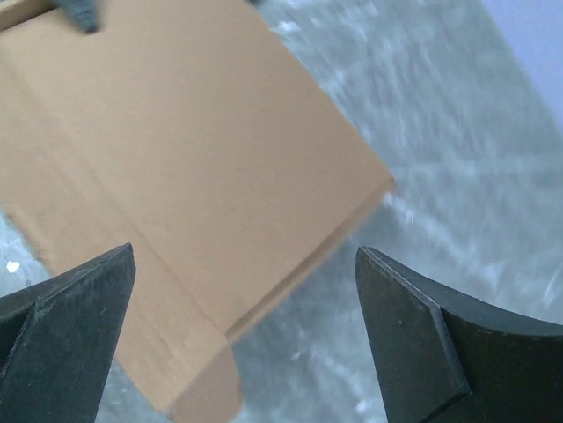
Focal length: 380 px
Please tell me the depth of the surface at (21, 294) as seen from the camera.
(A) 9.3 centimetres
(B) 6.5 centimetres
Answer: (A) 9.3 centimetres
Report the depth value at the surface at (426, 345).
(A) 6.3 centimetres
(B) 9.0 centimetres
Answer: (B) 9.0 centimetres
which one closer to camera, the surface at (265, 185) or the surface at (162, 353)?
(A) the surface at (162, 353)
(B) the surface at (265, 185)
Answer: (A) the surface at (162, 353)
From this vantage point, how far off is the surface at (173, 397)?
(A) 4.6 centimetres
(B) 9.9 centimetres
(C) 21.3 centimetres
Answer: (C) 21.3 centimetres
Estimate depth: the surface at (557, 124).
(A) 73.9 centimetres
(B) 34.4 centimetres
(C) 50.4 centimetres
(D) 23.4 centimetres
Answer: (C) 50.4 centimetres
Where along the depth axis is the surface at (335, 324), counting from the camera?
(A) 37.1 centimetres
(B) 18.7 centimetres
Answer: (A) 37.1 centimetres
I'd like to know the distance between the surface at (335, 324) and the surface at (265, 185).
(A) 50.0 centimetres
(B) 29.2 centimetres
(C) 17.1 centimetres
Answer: (C) 17.1 centimetres
